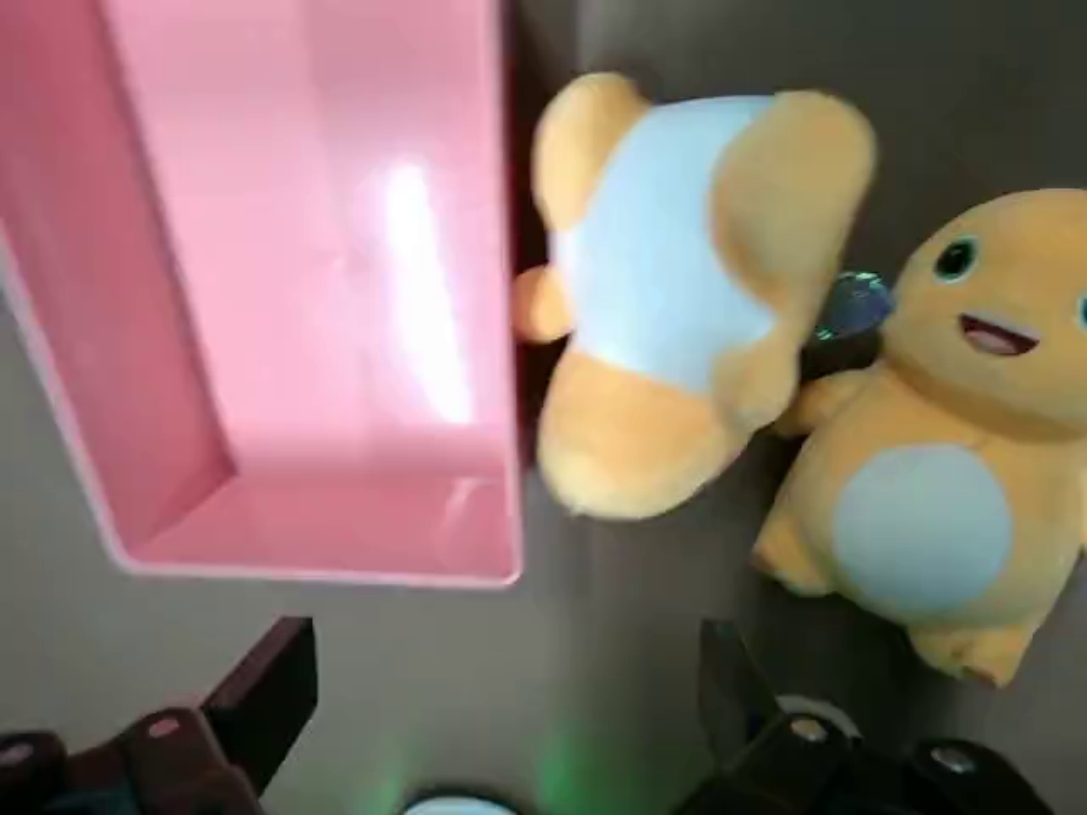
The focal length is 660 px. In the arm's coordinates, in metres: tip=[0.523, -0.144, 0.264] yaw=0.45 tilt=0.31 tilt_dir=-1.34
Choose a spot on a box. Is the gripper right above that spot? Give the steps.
Box: pixel (308, 289)
Spot straight below the gripper: (562, 361)
Gap right in the image ~ -0.160 m
Gap up in the image ~ 0.017 m
Image right, in the arm's axes = (cos(yaw), sin(yaw)) = (cos(0.45), sin(0.45)) = (0.900, 0.435)
Image up, in the arm's axes = (-sin(yaw), cos(yaw)) = (-0.435, 0.900)
Move = gap right * image right + gap up * image up = -0.160 * (0.900, 0.435) + 0.017 * (-0.435, 0.900) = (-0.151, -0.054) m
Target = tip + move = (0.523, -0.144) + (-0.151, -0.054) = (0.372, -0.198) m
Length of the move = sqrt((-0.151)**2 + (-0.054)**2) = 0.160 m
Lined up (within 0.02 m)? 0.160 >= 0.02, so no
